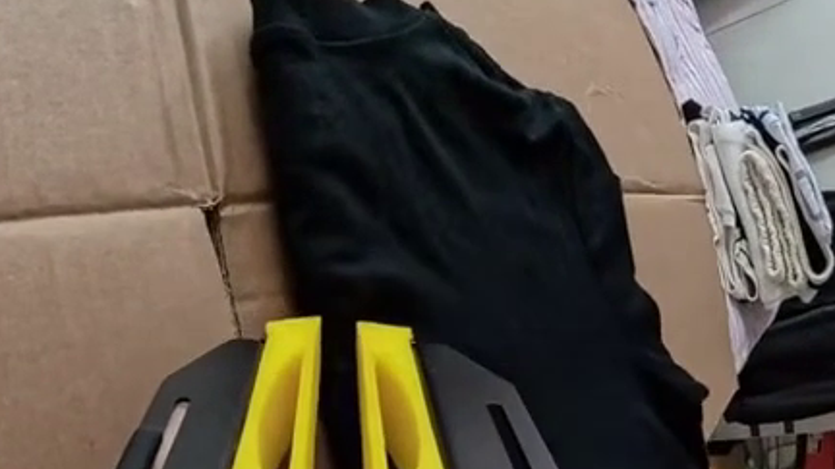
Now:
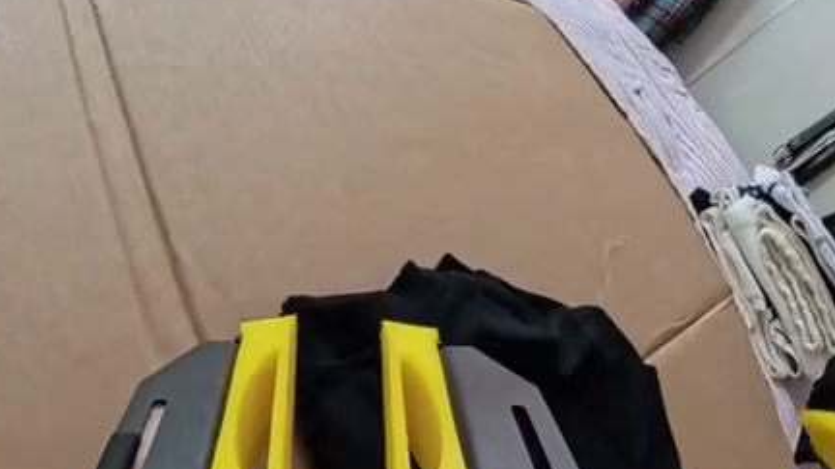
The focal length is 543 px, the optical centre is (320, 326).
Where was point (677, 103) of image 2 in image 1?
[688, 32]
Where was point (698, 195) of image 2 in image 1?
[690, 106]
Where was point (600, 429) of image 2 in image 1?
[559, 203]
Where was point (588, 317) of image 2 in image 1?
[560, 103]
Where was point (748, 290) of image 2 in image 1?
[721, 204]
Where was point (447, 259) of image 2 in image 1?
[428, 6]
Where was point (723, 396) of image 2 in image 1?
[683, 272]
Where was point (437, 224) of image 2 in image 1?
out of view
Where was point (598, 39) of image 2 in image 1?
out of view
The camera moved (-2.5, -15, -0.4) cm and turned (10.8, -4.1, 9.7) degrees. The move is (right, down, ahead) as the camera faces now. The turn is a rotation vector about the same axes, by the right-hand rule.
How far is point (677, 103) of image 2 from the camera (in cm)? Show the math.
In image 1: (688, 32)
Lens distortion: too large to triangulate
Depth by eye ≈ 140.8 cm
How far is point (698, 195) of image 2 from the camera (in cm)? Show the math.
In image 1: (690, 106)
Lens distortion: too large to triangulate
Depth by eye ≈ 104.7 cm
